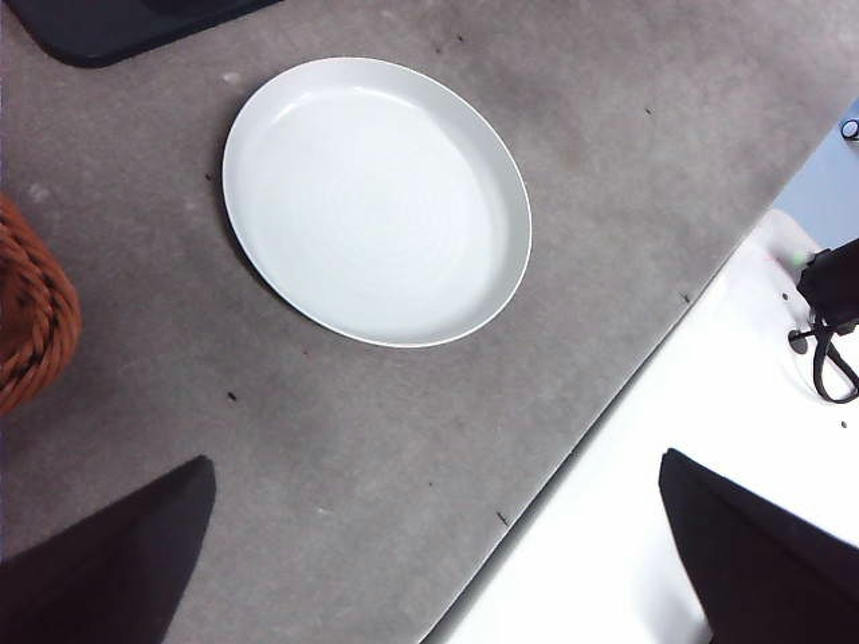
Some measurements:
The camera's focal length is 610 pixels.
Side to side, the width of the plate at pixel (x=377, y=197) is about 18.7 centimeters.
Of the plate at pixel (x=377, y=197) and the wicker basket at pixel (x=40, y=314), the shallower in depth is the wicker basket.
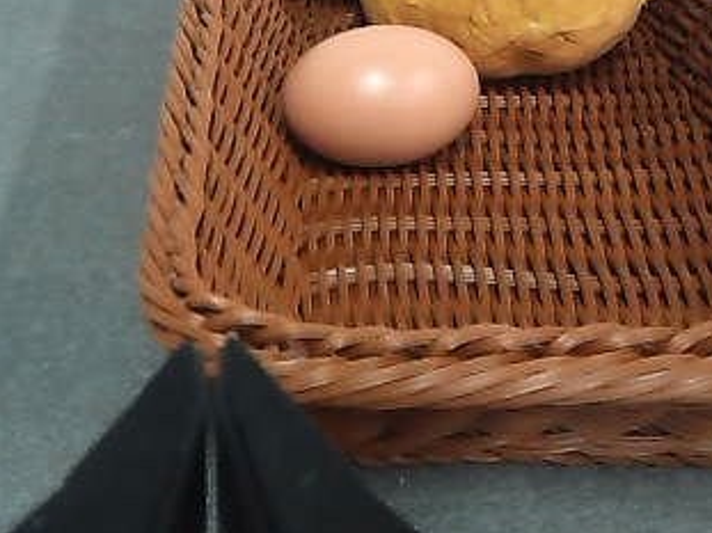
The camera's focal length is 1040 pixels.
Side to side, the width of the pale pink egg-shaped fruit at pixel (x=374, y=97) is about 5.9 centimeters.
